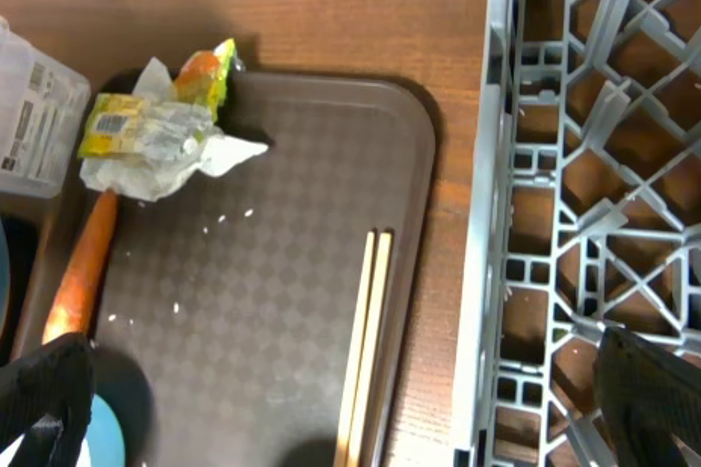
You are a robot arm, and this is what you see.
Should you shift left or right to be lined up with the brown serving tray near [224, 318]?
Left.
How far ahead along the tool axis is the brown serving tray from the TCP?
21.0 centimeters.
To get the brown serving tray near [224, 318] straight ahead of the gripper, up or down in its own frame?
Down.
